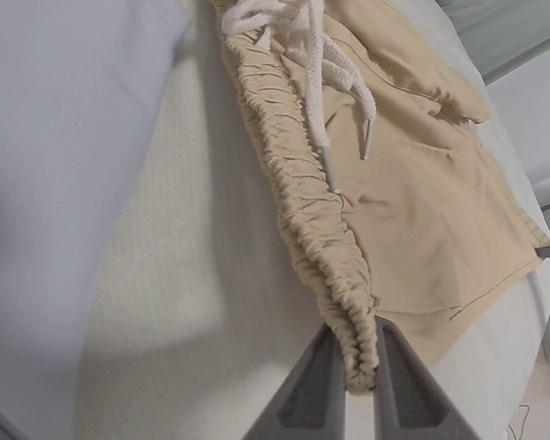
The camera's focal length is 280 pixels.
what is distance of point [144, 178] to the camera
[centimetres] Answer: 10.2 cm.
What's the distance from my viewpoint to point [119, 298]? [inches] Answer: 3.4 in.
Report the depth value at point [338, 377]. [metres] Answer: 0.069 m.
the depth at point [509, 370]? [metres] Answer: 0.219 m.
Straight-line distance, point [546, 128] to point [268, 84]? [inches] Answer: 90.5 in.
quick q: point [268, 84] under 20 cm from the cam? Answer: Yes.
